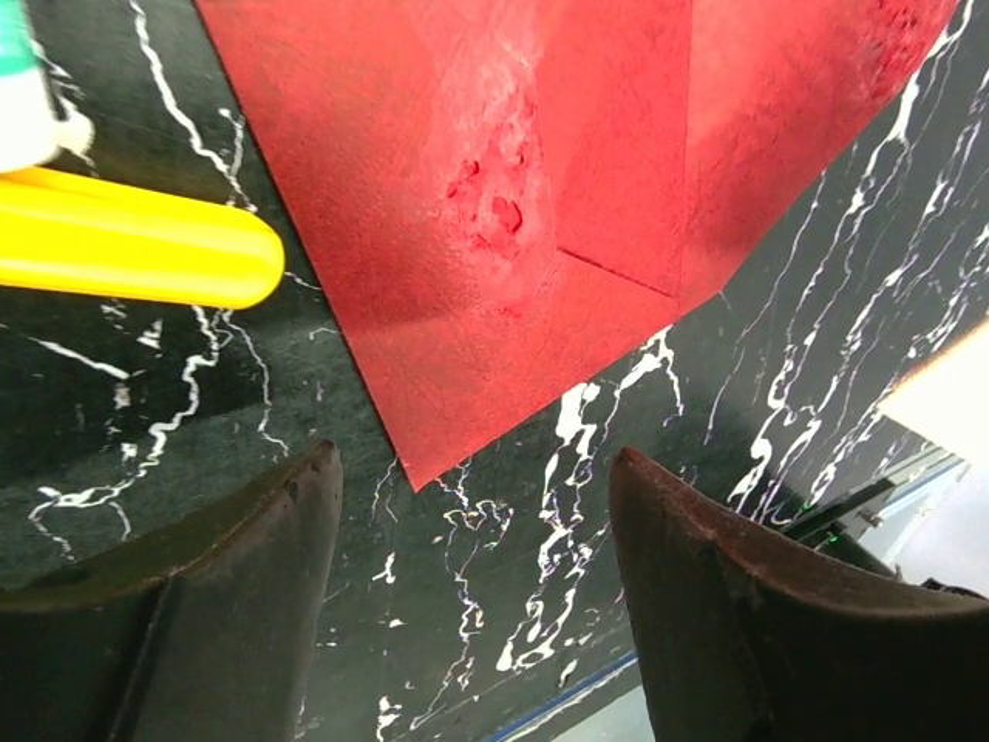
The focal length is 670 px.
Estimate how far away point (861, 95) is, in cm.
21.7
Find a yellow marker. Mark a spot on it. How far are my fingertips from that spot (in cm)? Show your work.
Where the fingertips would meet: pixel (471, 457), depth ~ 14.9 cm
Yellow marker: pixel (37, 228), depth ~ 9.9 cm
Ahead = object depth - fingertip depth = 9.9 - 14.9 = -5.0 cm
Right of the fingertips ~ -6.4 cm
Down from the fingertips ~ -4.0 cm
Straight-line distance = sqrt(ahead**2 + right**2 + down**2) = sqrt((-5.0)**2 + (-6.4)**2 + (-4.0)**2) = 9.1 cm
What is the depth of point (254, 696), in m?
0.099
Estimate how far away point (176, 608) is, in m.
0.075
